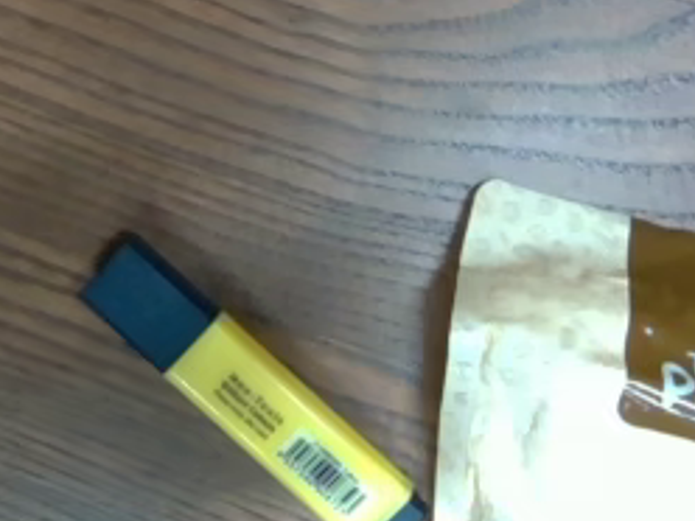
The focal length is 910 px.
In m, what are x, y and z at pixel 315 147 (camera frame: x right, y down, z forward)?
(-0.010, -0.032, 0.261)

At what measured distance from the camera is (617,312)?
0.25 meters

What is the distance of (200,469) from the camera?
0.27 metres

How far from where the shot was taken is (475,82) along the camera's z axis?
26.3cm

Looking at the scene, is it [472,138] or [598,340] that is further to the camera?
[472,138]

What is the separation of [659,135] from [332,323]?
0.341 feet

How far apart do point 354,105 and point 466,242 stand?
0.05 meters

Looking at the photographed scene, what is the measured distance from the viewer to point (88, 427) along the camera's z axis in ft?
0.87

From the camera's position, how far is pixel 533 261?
0.844 feet

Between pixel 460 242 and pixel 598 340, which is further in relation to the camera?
pixel 460 242

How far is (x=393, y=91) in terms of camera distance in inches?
10.28

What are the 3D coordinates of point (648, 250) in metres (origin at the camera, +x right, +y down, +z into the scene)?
(0.081, -0.002, 0.264)

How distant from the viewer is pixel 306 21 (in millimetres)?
257

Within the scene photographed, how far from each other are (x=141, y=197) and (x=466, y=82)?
0.10 meters

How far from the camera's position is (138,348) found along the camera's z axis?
0.25m

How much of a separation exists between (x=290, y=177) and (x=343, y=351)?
2.07 inches

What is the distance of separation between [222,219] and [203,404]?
5.3cm

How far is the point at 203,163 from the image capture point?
25.9 cm

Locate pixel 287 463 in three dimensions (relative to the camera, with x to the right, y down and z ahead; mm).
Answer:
(-17, 57, 254)

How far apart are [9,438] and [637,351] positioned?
0.18m

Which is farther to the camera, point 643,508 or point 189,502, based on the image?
point 189,502
